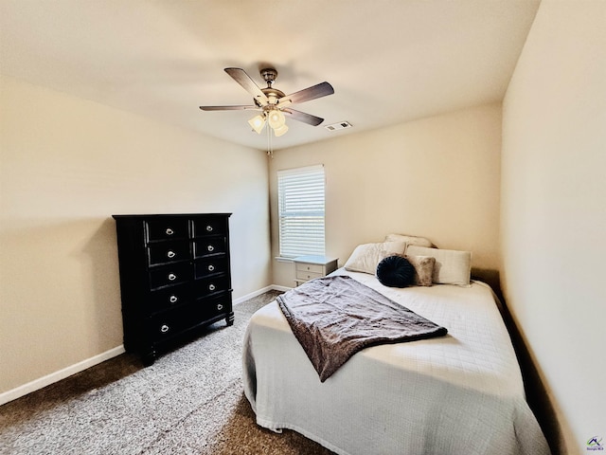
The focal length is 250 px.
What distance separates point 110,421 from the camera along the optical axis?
1.66 meters

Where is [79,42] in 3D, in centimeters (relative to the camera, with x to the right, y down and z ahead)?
(-137, -114, 152)

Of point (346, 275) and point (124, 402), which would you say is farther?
point (346, 275)

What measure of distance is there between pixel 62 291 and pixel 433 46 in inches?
135

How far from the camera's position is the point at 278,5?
1286 mm

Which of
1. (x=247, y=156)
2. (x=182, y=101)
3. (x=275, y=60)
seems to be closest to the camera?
(x=275, y=60)

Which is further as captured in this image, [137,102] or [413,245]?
[413,245]

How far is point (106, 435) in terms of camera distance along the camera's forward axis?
1553 millimetres

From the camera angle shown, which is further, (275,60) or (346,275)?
(346,275)

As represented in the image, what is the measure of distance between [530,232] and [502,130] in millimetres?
1534

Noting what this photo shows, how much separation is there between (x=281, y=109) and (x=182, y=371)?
7.75ft

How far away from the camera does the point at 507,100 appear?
7.34 feet

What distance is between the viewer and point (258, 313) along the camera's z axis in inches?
68.0

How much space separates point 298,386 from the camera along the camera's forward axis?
1.47 metres

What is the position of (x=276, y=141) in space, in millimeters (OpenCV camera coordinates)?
(-384, -1265, 3662)

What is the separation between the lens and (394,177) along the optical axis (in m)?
3.13

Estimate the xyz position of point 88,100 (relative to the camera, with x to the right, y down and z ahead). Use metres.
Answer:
(-1.96, -1.16, 2.27)

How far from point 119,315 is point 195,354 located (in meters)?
0.86

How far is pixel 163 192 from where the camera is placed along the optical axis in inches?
112

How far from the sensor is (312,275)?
330 centimetres

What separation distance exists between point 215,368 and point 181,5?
257 centimetres

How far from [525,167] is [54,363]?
12.7 feet

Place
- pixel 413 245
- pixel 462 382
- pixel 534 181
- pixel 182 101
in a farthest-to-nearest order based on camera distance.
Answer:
pixel 413 245, pixel 182 101, pixel 534 181, pixel 462 382
